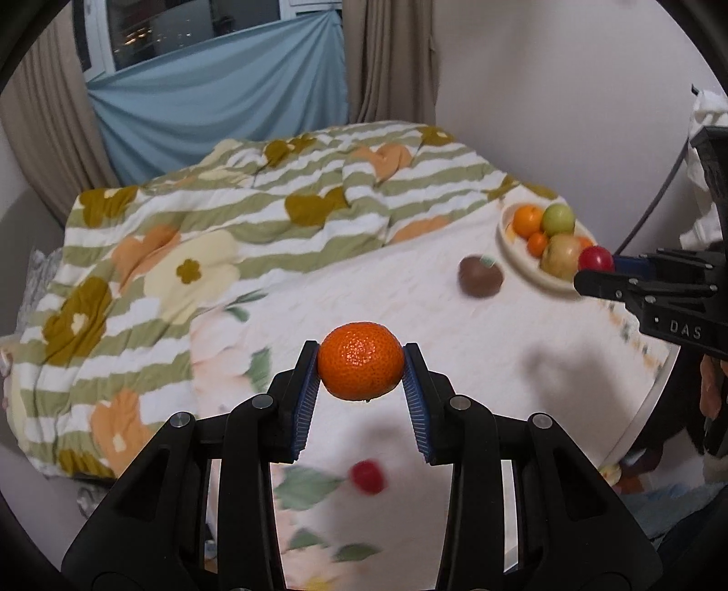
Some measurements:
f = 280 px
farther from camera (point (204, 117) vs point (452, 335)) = point (204, 117)
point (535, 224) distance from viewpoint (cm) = 37.1
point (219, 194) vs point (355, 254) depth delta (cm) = 18.3
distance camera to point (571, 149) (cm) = 69.2
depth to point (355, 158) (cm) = 85.9
